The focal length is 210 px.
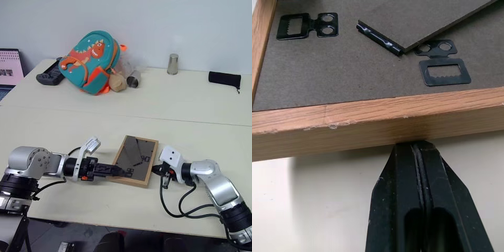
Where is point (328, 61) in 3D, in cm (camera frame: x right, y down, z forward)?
(-2.3, -3.0, 9.8)

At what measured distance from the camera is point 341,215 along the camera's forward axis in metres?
0.095

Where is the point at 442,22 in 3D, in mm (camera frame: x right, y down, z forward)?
(35, -57, 111)

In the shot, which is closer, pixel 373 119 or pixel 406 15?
pixel 373 119

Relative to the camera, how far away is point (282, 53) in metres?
0.102

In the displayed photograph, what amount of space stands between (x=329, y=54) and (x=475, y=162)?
9.3cm

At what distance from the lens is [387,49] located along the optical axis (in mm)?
105

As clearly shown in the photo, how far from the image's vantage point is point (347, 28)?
11.5 centimetres

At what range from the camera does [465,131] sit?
3.56 inches

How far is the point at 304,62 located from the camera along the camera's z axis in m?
0.097

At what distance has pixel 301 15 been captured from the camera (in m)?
0.122

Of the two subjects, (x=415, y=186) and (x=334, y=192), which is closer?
(x=415, y=186)

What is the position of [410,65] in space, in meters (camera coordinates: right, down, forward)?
(0.016, -0.029, 0.098)

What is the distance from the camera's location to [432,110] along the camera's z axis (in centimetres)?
7.5

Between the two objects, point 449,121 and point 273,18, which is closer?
point 449,121

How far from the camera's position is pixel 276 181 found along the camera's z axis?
10.7 cm

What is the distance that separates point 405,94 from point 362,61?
29 mm

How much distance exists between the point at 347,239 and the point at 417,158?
0.159 ft

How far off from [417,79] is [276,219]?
9.1cm

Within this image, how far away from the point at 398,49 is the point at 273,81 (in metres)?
0.058
